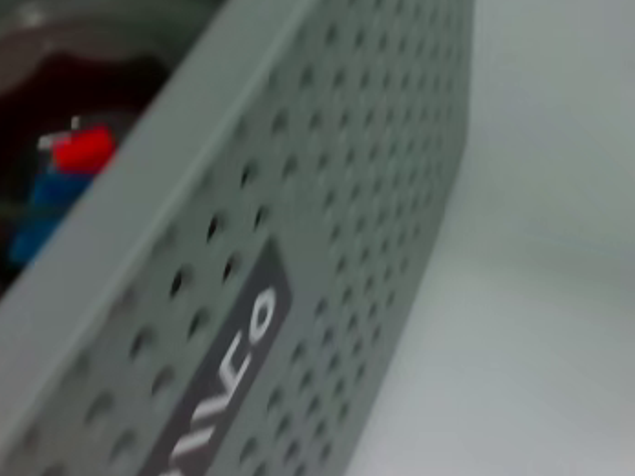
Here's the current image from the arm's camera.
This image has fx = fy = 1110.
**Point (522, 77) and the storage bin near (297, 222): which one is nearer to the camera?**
the storage bin near (297, 222)

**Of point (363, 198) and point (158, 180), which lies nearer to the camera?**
point (158, 180)

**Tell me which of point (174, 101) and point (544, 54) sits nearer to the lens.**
point (174, 101)

